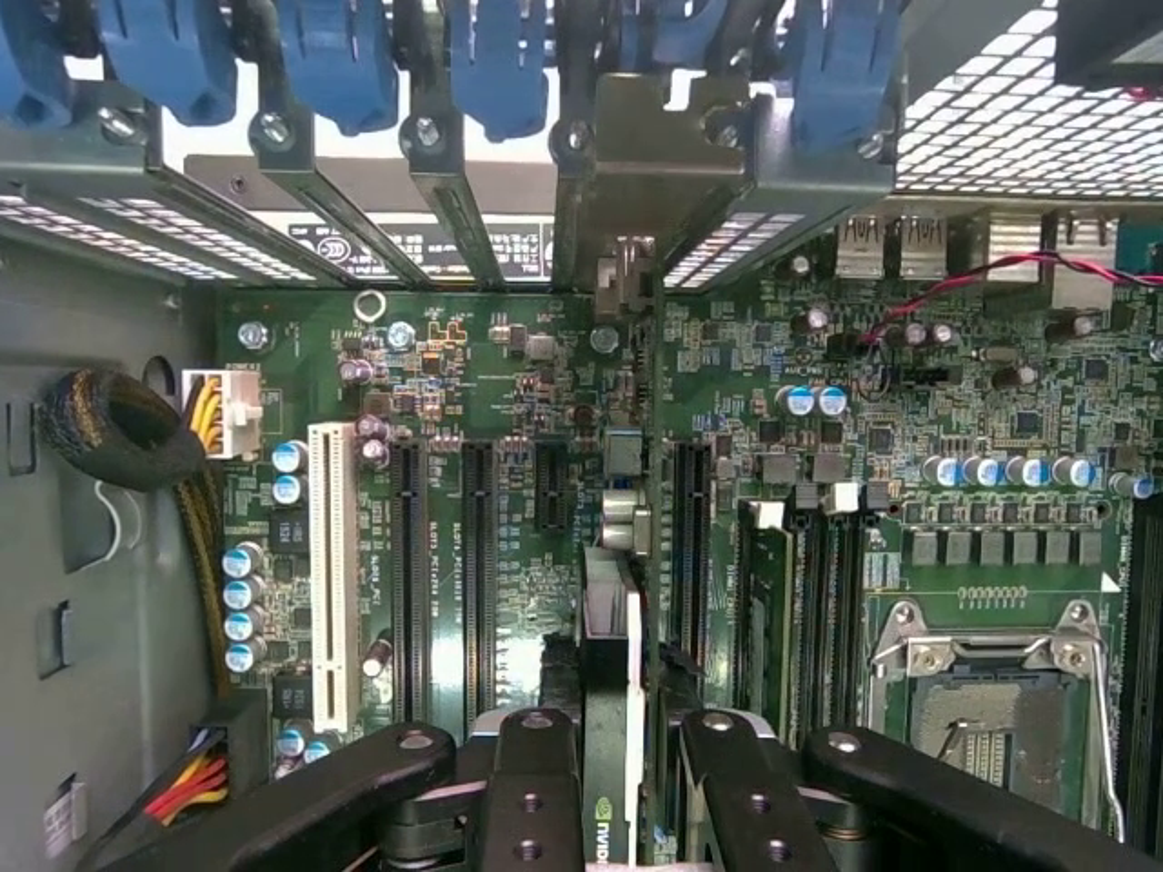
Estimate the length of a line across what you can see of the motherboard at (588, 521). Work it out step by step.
Actual size ≈ 27.2 cm
Edge pixels: (227, 498), (1129, 557)
Size in the image = sqrt((1129 - 227)^2 + (557 - 498)^2) = 904 px
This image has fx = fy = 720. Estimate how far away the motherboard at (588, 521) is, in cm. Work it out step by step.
Depth = focal length * actual size / size in the image = 720 * 27.2 / 904 = 21.7 cm
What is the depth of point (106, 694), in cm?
16.4
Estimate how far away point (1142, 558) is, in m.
0.217
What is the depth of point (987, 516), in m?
0.216
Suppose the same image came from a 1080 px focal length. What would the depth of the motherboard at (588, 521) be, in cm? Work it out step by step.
Depth = focal length * actual size / size in the image = 1080 * 27.2 / 904 = 32.5 cm
